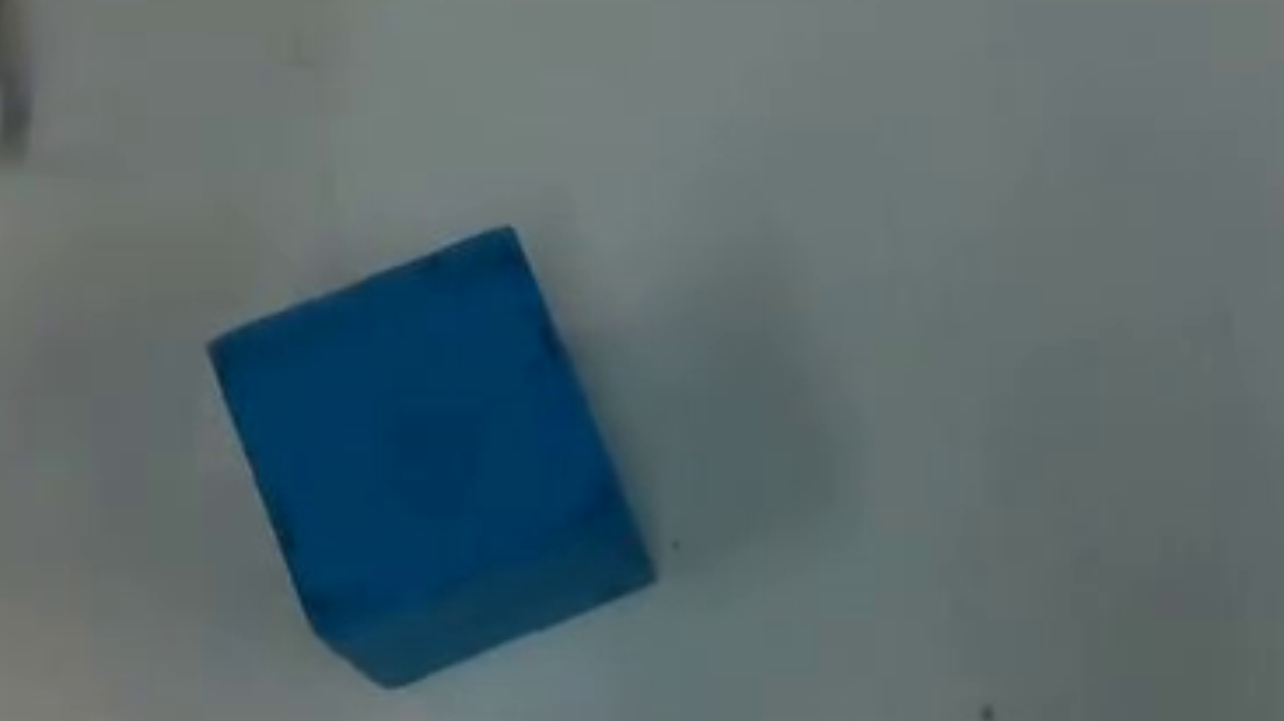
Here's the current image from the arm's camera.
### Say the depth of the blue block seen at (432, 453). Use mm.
approximately 312 mm

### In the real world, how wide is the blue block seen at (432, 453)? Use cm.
approximately 4.9 cm

